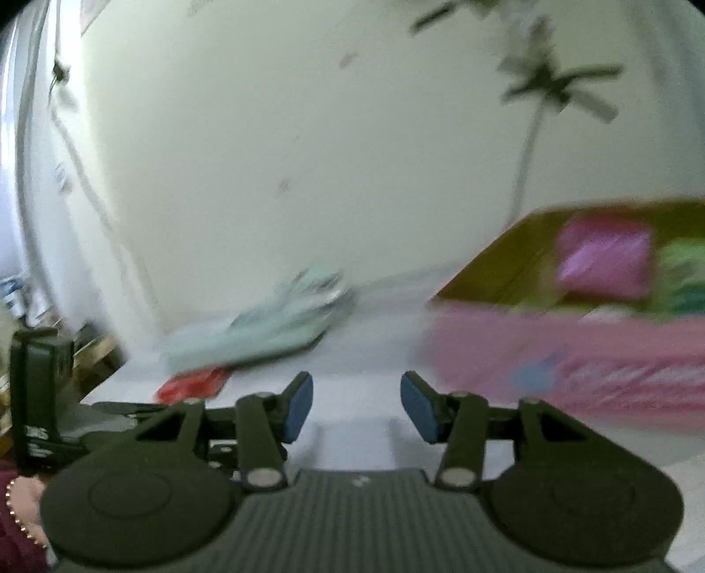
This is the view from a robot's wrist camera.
Prompt: Along the viewing direction, how far away is pixel (132, 442)?
[a] 42 centimetres [b] 6 centimetres [c] 22 centimetres [d] 11 centimetres
Response: b

Prompt: What's the camera's distance to pixel (380, 331)?
[a] 38 centimetres [b] 54 centimetres
Response: a

Prompt: quick q: pixel (339, 171) farther from cam than pixel (82, 228)?
[a] Yes [b] No
Response: b

Prompt: Q: distance between pixel (132, 442) and pixel (380, 331)?
[a] 55 centimetres [b] 33 centimetres
Response: b

Prompt: Quick one: how much further out is pixel (74, 341) than pixel (417, 487)?
[a] 120 centimetres [b] 26 centimetres [c] 56 centimetres [d] 12 centimetres
Response: c

Prompt: Depth to pixel (388, 201), please.
[a] 51 centimetres [b] 93 centimetres [c] 28 centimetres
Response: a

Prompt: Using depth, how far is pixel (74, 341) from pixel (388, 201)?
[a] 53 centimetres [b] 83 centimetres
Response: b

